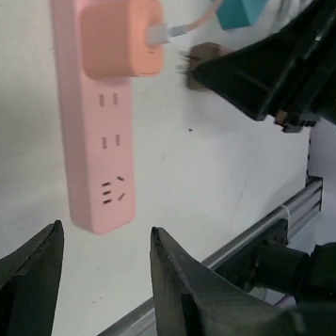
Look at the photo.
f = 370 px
forward reach from the fingertips to the brown plug at (202, 55) (m) ... 0.23
the brown plug at (202, 55) left/right of gripper ... right
